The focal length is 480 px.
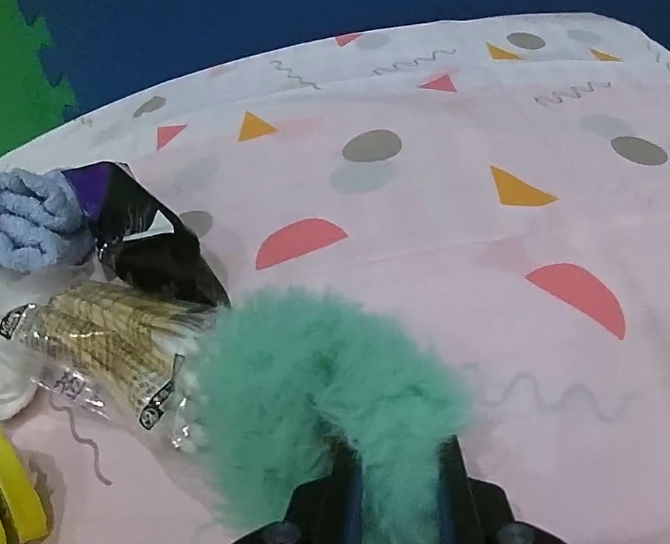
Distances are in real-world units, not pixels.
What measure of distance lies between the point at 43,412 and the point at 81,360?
0.148 ft

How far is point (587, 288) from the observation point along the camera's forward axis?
15.0cm

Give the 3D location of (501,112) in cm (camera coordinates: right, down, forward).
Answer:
(9.2, -9.3, 25.1)

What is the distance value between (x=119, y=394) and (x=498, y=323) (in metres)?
0.124

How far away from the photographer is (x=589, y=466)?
0.107m

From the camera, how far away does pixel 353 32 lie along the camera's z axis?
0.393 meters

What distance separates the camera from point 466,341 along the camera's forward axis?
0.480ft

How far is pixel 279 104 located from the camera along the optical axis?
307 mm

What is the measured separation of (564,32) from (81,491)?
44.9 cm

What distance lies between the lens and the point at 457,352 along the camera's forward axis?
0.144 m

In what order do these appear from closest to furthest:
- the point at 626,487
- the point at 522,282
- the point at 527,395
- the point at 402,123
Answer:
1. the point at 626,487
2. the point at 527,395
3. the point at 522,282
4. the point at 402,123

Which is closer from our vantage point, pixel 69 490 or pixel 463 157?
pixel 69 490

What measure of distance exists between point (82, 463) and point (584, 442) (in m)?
0.164

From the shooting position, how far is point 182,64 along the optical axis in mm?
404

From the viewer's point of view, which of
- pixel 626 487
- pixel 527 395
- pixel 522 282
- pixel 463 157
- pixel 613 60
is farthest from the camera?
pixel 613 60

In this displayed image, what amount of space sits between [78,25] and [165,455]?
1.385 feet

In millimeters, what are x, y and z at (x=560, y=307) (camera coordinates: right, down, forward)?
(75, 11, 147)

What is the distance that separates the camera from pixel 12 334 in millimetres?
149

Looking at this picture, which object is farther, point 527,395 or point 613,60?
point 613,60

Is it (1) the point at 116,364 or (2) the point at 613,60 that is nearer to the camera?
(1) the point at 116,364

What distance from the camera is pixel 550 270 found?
160 millimetres

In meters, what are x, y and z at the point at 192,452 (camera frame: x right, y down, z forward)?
(-0.042, 0.051, 0.127)

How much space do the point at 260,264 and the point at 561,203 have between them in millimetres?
128
